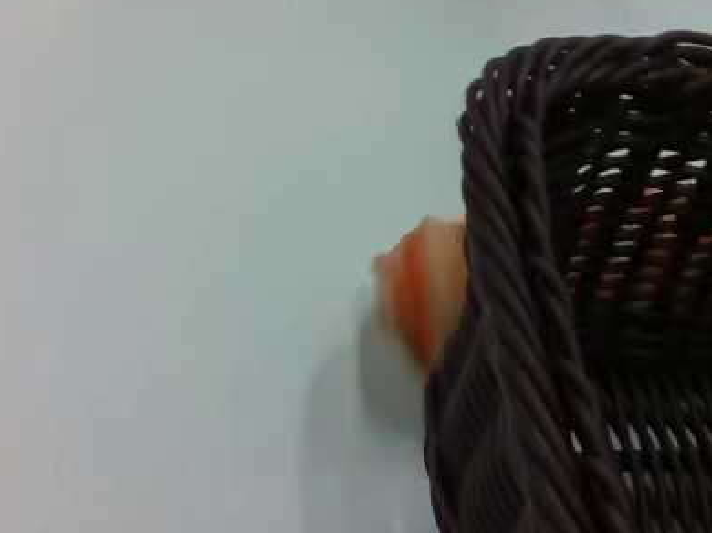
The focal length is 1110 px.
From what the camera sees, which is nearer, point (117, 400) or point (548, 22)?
point (117, 400)

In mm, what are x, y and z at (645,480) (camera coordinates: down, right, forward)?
(67, 90, 354)

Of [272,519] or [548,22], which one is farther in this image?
[548,22]

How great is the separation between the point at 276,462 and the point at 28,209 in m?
0.132

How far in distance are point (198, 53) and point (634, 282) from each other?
197 mm

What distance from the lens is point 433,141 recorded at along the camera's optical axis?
0.432 metres

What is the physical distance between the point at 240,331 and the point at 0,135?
4.88 inches

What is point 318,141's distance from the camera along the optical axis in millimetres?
426

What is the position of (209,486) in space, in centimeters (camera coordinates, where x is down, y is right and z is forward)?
(6.8, -4.6, 34.9)

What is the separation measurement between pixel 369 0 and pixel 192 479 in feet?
0.734

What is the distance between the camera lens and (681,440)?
363mm

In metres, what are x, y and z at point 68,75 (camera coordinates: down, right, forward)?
(-0.075, -0.113, 0.434)

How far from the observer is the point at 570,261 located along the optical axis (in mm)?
353

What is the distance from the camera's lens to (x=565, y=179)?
33.0cm

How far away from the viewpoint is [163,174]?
1.352ft

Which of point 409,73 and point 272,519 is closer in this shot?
point 272,519

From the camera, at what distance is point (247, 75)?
0.442 meters

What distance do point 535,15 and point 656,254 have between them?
16.0 centimetres

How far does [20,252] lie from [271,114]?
109mm

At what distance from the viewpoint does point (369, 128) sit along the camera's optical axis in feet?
1.417

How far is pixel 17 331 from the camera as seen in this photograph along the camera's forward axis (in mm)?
372
